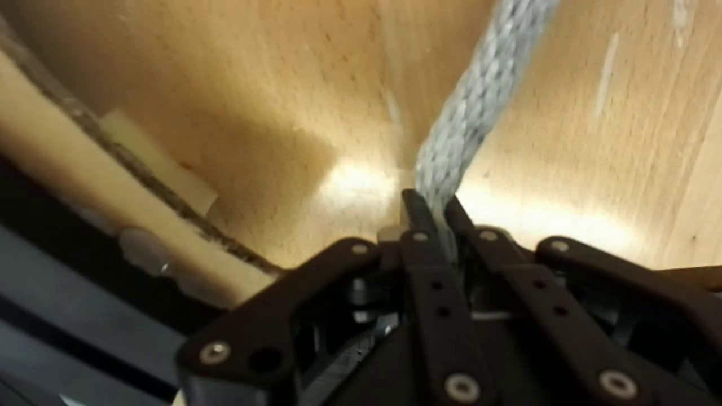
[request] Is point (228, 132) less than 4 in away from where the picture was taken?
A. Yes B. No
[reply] B
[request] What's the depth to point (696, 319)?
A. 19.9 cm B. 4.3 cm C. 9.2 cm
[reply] C
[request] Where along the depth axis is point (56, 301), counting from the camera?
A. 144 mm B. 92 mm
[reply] A
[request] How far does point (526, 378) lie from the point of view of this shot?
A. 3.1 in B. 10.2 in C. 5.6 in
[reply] A
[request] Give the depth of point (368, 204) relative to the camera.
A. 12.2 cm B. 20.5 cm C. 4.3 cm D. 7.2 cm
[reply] B
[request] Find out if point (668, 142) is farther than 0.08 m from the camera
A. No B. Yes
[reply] B
